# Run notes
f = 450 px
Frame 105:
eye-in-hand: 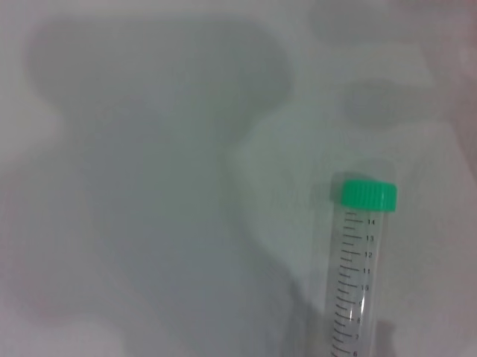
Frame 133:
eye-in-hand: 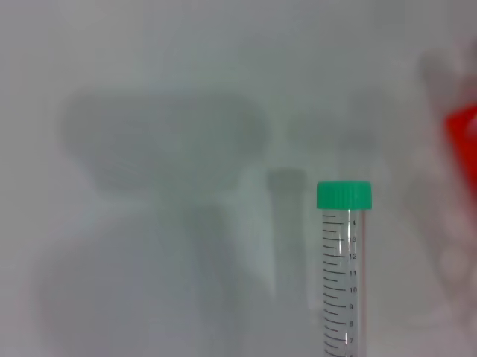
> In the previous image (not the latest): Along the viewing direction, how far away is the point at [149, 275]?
7.2 inches
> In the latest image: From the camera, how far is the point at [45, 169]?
9.1 inches
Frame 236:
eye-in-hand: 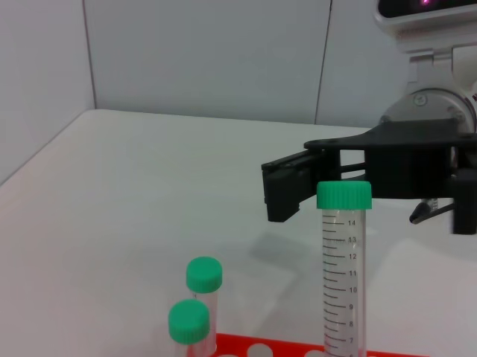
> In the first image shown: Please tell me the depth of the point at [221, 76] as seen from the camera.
7.5 inches
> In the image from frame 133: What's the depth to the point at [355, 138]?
9.9 inches
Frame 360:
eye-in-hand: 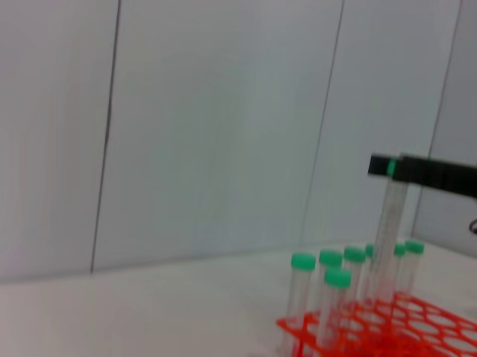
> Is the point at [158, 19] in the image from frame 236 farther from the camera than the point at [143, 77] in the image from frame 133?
yes
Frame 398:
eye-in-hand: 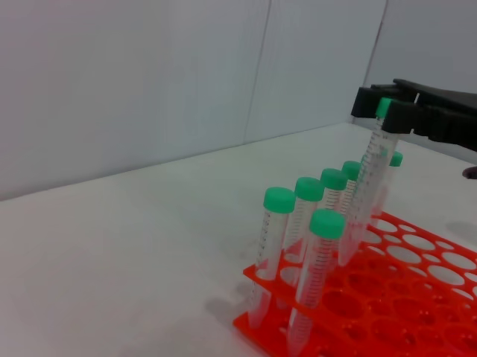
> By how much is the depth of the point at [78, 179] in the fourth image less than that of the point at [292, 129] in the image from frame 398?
11.1 inches
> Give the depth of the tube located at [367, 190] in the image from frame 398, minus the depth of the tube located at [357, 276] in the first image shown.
5.4 inches
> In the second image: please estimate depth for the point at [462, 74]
10.3 inches
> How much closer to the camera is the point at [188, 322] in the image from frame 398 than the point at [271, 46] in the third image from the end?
14.5 inches
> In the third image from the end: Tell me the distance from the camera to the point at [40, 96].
23.4 inches
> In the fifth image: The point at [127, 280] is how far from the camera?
14.9 inches
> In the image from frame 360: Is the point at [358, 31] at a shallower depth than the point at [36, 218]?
no
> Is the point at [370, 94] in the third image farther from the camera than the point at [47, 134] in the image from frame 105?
yes
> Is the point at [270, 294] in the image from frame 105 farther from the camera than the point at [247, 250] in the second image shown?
no
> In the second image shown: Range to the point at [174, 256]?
9.1 inches
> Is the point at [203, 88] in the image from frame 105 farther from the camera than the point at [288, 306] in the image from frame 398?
no
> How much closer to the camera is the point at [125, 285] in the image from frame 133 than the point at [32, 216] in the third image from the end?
10.3 inches
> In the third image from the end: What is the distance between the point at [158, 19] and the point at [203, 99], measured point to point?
5.6 inches
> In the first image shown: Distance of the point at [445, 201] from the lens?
8.0 inches
